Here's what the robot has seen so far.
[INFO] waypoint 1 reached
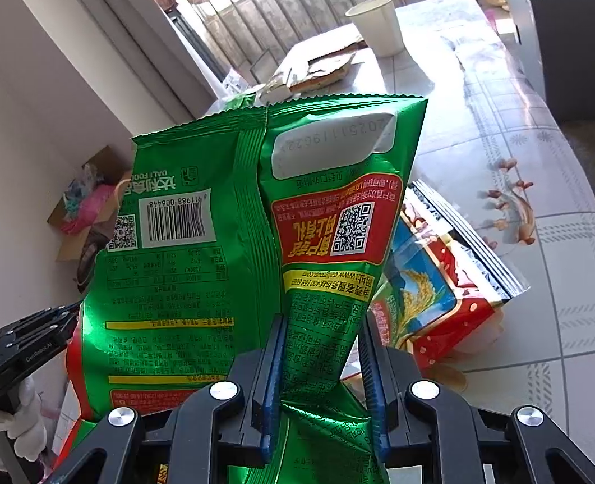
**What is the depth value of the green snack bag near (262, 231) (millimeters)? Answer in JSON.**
{"estimate_mm": 126}

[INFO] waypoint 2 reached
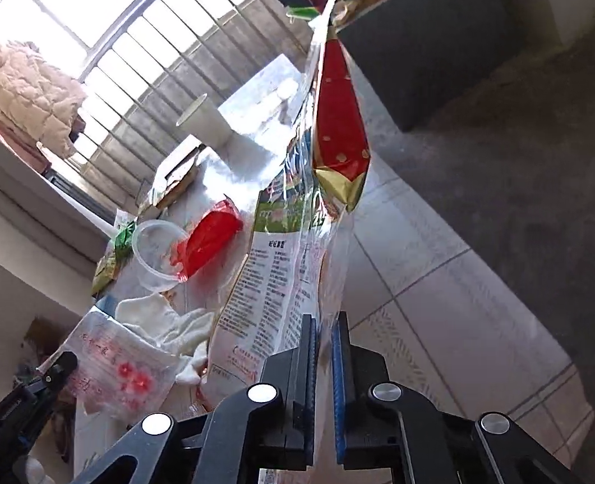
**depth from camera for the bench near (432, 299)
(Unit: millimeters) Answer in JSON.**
{"estimate_mm": 196}

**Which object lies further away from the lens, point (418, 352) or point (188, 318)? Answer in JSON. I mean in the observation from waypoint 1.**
{"estimate": "point (418, 352)"}

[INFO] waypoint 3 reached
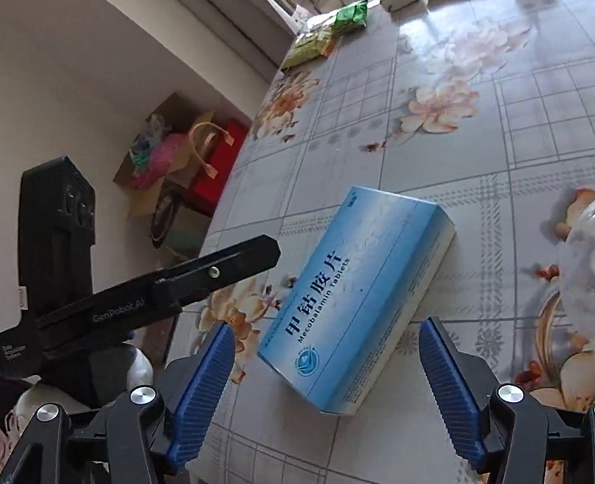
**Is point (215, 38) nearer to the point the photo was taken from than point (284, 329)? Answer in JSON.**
{"estimate": false}

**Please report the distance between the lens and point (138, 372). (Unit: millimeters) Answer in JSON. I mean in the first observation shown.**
{"estimate_mm": 132}

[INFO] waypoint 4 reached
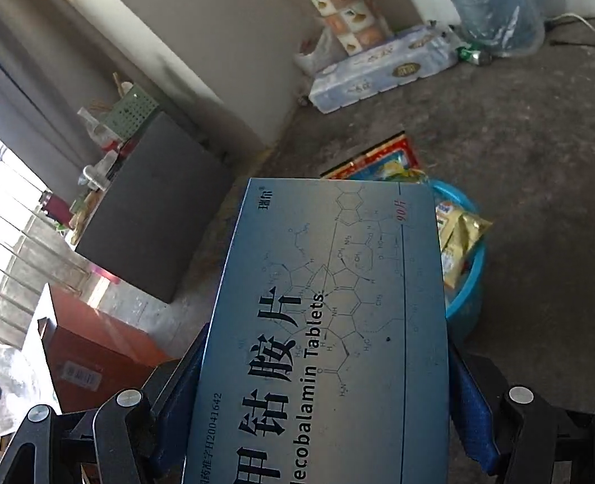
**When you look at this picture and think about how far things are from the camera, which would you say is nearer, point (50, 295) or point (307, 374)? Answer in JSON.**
{"estimate": "point (307, 374)"}

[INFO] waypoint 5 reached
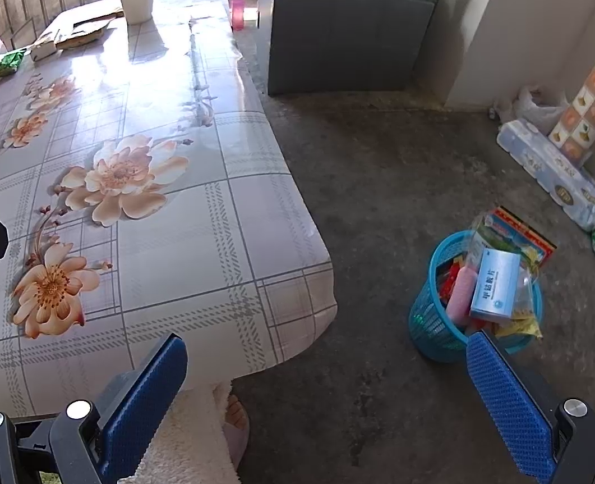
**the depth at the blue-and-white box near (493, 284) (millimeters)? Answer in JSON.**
{"estimate_mm": 499}

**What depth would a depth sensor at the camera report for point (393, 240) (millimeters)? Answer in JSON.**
{"estimate_mm": 859}

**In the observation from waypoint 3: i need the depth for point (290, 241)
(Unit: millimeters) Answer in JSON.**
{"estimate_mm": 302}

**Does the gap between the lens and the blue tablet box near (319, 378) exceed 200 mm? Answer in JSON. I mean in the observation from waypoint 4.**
{"estimate": false}

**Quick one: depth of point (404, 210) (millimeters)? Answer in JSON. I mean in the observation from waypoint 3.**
{"estimate_mm": 192}

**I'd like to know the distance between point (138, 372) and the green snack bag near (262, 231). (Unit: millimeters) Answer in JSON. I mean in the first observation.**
{"estimate_mm": 83}

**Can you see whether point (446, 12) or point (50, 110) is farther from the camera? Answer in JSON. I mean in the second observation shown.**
{"estimate": "point (50, 110)"}

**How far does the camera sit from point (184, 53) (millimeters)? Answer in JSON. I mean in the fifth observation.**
{"estimate_mm": 421}

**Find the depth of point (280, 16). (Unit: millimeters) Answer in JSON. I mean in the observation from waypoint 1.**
{"estimate_mm": 1986}

